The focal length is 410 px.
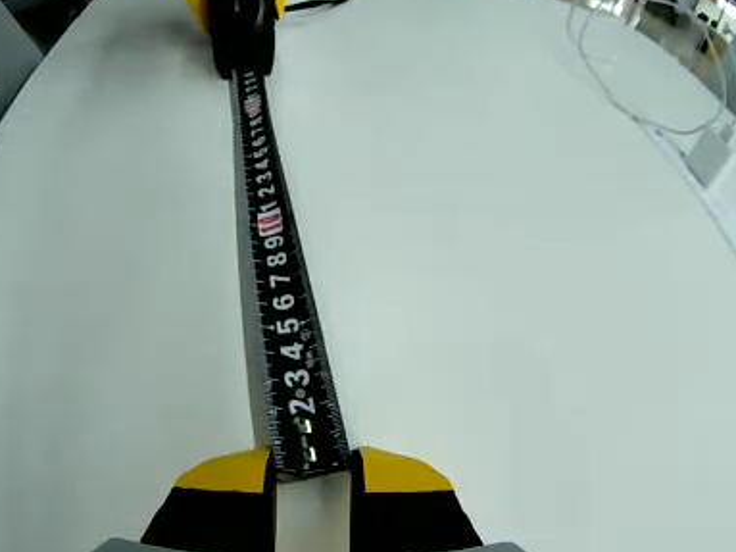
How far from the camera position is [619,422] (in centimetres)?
15.4

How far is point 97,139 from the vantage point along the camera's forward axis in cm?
19.5

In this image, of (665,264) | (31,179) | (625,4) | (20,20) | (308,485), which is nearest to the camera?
(308,485)

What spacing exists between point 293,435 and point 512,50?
0.404 metres

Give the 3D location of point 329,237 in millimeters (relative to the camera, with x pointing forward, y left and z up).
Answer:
(182, 17, 17)

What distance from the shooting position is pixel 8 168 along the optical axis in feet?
0.563

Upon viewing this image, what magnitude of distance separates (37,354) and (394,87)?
26.8 cm

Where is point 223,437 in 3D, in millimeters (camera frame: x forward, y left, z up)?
(127, 48, -57)

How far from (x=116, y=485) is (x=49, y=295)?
8.9cm

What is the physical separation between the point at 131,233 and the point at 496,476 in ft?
0.610

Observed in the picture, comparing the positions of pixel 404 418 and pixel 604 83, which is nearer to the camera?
pixel 404 418

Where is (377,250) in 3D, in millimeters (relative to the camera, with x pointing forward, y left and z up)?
(182, -4, 11)

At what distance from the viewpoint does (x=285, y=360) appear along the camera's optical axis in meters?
0.135

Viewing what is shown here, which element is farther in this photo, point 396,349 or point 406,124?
point 406,124

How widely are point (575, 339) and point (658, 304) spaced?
0.079 metres

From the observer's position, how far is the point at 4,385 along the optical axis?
0.111m

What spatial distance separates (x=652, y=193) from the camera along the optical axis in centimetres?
26.0

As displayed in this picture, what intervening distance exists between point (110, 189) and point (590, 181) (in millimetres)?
297

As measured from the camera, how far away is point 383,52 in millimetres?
296

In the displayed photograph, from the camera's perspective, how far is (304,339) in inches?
5.52

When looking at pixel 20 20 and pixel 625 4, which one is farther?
pixel 625 4

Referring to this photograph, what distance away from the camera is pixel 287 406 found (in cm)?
12.4

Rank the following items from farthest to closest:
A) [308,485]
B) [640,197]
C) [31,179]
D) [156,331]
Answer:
[640,197] → [31,179] → [156,331] → [308,485]
